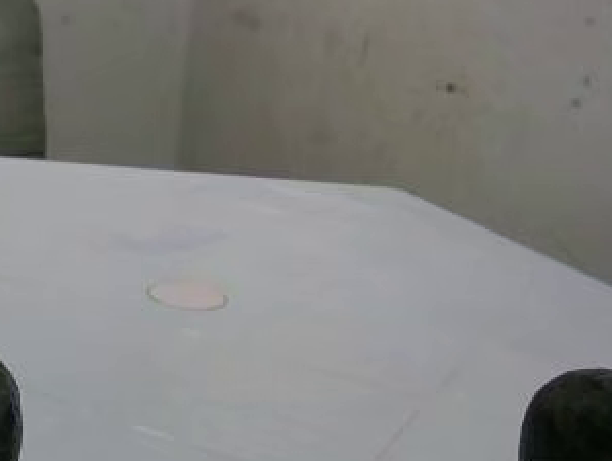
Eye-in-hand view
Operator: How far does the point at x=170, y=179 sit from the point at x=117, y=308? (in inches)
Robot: 14.1 inches.
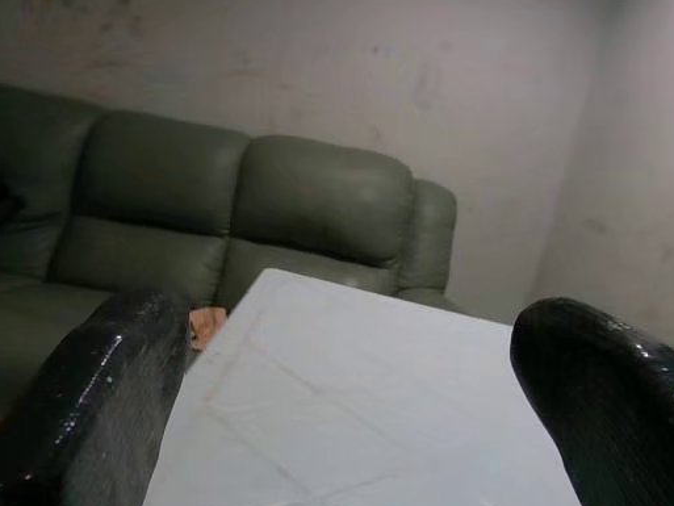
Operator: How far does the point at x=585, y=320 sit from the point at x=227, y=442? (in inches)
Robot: 13.4 inches.
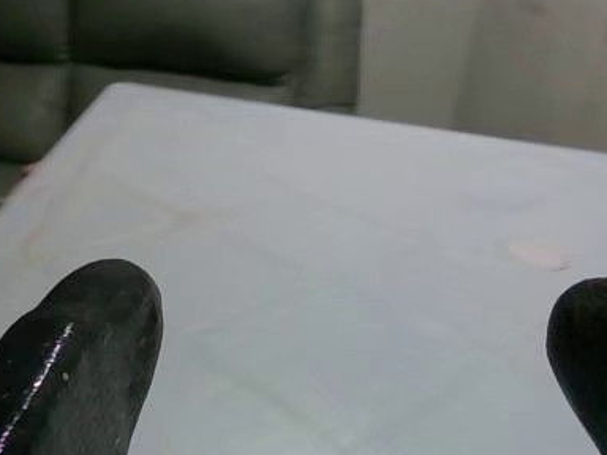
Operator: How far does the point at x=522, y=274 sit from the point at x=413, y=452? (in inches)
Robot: 8.9 inches.
